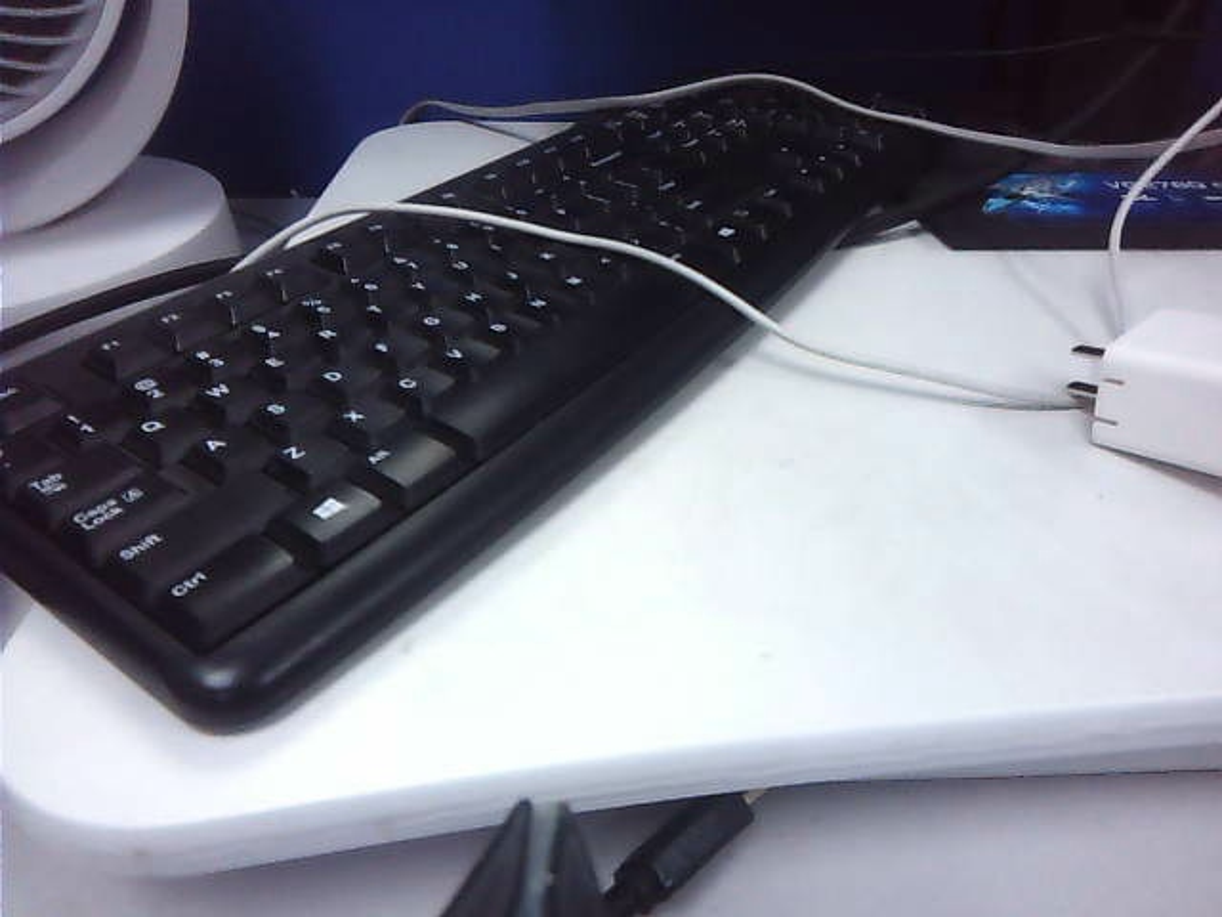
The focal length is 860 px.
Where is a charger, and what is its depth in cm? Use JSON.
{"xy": [1156, 390], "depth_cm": 23.5}
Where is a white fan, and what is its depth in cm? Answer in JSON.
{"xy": [96, 218], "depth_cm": 38.2}
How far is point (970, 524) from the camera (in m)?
0.225
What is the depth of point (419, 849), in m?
0.185
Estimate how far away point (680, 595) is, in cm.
20.6
